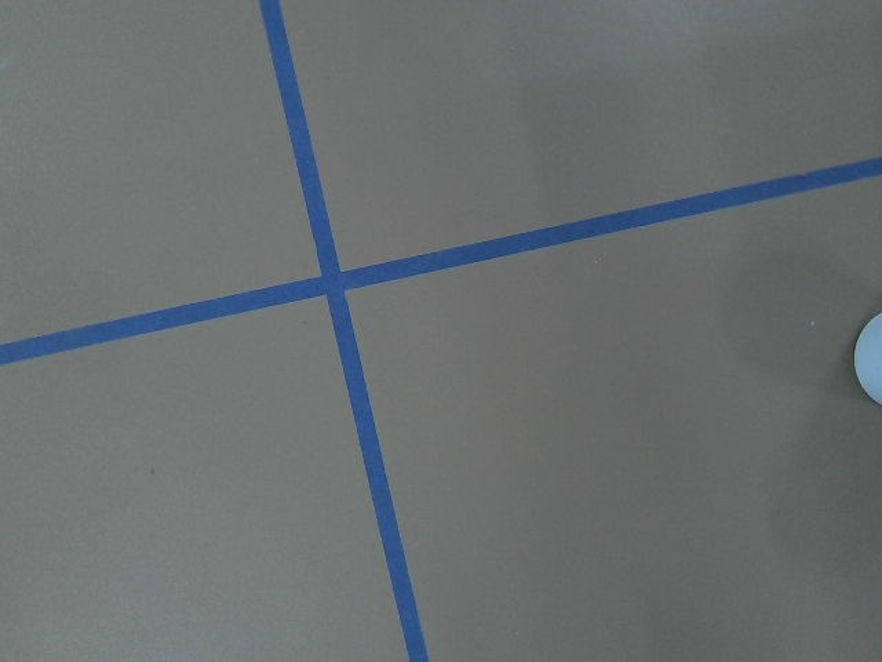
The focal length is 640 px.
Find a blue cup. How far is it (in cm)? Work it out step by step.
Location: (873, 357)
Opposite edges: (867, 322), (867, 395)
Size in the image = 395 - 322 = 73 px
Physical size ≈ 4.1 cm
Distance from the camera = focal length · physical size / size in the image = 640 · 4.1 / 73 = 35.9 cm
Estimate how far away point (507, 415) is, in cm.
34.7
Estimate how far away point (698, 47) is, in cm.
35.5
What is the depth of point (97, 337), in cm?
32.9
